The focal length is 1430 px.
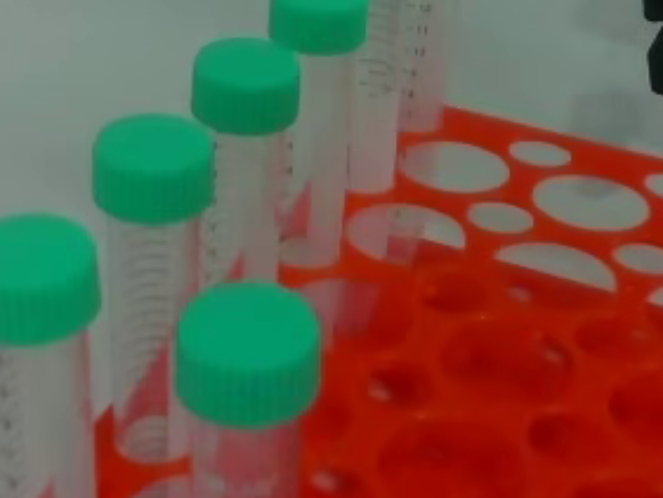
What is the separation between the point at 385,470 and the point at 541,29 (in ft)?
1.077

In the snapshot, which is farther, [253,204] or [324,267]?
[324,267]

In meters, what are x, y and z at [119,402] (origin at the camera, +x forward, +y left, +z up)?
(0.275, 0.040, -0.029)

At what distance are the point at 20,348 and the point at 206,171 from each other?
0.048 meters

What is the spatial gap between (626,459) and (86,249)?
0.127m

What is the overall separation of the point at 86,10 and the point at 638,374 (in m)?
0.325

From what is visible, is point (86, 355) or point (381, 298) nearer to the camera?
point (86, 355)

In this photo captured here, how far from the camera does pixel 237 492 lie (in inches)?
8.35

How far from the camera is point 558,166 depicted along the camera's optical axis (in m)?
0.380

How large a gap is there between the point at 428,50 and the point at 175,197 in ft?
0.483

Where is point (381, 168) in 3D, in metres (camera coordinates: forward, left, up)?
(0.357, -0.012, 0.020)

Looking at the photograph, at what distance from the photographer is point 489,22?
581mm

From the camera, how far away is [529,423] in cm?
29.8

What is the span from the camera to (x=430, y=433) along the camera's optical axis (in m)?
0.295

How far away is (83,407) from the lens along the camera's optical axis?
0.754 ft

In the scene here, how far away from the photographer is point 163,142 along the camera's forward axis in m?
0.244

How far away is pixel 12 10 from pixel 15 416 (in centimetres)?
36.5

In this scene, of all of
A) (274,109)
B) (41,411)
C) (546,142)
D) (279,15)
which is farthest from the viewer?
(546,142)

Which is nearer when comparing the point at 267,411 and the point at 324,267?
the point at 267,411

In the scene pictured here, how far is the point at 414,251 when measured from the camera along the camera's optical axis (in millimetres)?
362

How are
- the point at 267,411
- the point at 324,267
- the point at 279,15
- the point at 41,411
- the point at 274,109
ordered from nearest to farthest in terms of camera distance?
the point at 267,411 < the point at 41,411 < the point at 274,109 < the point at 279,15 < the point at 324,267

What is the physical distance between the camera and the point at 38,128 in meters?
0.485

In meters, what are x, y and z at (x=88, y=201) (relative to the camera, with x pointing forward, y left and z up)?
(0.450, 0.077, 0.015)
